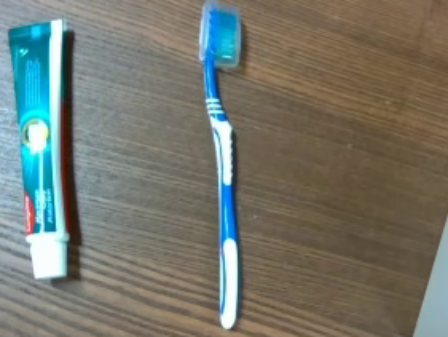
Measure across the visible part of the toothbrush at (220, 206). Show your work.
True span ≈ 18.6 cm
Edge pixels: (220, 3), (220, 325)
Span in the image = 325 - 3 = 322 px
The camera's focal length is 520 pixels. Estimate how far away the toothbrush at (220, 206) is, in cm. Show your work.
Distance = focal length × true span / span in the image = 520 × 18.6 / 322 = 30.0 cm
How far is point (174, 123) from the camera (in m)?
0.301
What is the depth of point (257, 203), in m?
0.302
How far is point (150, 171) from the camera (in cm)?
29.6
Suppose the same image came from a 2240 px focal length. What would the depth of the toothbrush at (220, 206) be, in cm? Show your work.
Distance = focal length × true span / span in the image = 2240 × 18.6 / 322 = 129.4 cm
